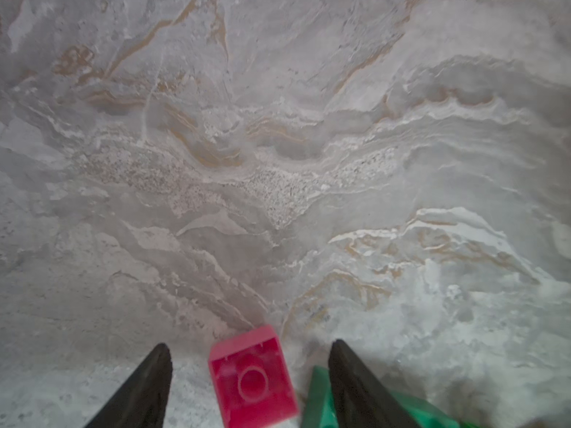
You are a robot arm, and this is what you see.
How far is the pink lego from my fingertips, in cm?
Answer: 1.9
